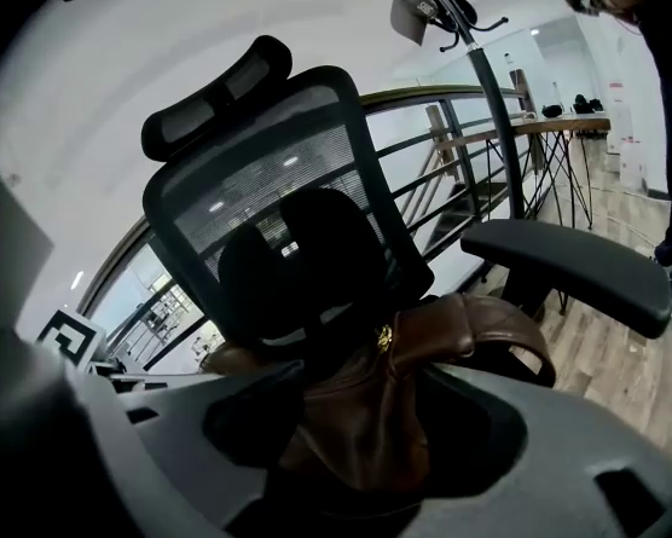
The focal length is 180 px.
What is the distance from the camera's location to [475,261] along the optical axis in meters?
0.830

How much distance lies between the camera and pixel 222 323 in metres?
0.334

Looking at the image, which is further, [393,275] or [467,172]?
[467,172]

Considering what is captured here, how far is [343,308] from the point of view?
359 mm

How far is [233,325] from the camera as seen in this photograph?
1.116ft

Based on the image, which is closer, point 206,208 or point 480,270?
point 206,208

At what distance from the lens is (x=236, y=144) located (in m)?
0.299

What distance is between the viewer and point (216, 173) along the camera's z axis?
309mm

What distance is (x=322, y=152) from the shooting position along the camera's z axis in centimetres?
30.0

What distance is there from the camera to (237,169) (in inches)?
12.12

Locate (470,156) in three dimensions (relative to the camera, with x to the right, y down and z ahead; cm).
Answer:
(71.1, -62.0, 74.1)

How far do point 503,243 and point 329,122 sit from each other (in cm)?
34.1

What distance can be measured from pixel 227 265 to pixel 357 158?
1.023ft

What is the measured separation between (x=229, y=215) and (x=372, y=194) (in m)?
0.271

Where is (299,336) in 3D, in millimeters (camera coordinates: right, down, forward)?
(-78, 141, 364)

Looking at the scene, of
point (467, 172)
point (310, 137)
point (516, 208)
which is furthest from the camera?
point (467, 172)
